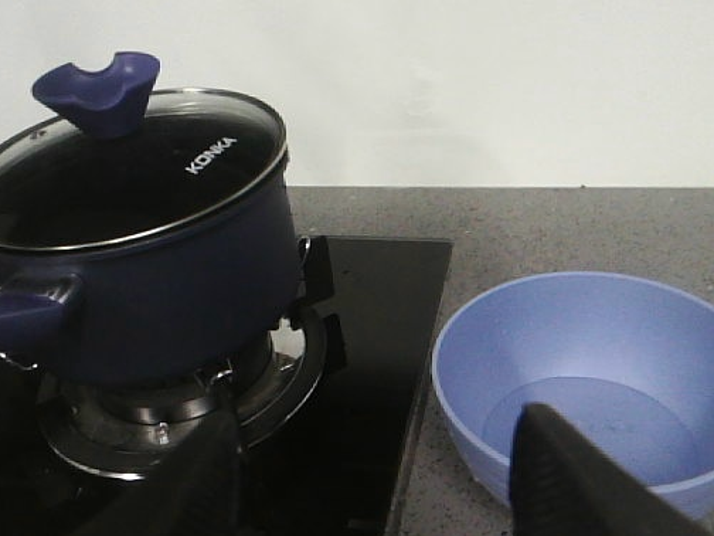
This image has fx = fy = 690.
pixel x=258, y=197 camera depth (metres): 0.338
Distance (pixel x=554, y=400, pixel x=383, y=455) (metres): 0.100
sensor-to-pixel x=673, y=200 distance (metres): 0.569
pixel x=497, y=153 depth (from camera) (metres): 0.616
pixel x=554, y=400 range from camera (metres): 0.381
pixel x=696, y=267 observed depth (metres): 0.491
